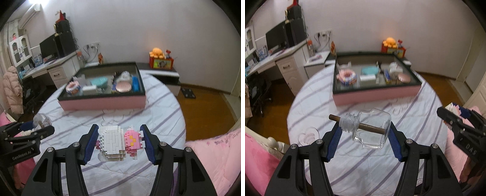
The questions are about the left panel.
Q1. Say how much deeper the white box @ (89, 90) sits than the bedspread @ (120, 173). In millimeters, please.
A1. 151 mm

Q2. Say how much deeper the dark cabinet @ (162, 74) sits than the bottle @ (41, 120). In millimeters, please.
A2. 896 mm

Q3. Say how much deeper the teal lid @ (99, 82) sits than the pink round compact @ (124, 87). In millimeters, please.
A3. 72 mm

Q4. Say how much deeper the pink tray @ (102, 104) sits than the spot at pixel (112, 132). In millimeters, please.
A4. 165 mm

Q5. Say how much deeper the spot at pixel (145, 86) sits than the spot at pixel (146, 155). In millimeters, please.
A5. 172 mm

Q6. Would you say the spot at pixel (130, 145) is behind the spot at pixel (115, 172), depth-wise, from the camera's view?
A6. No

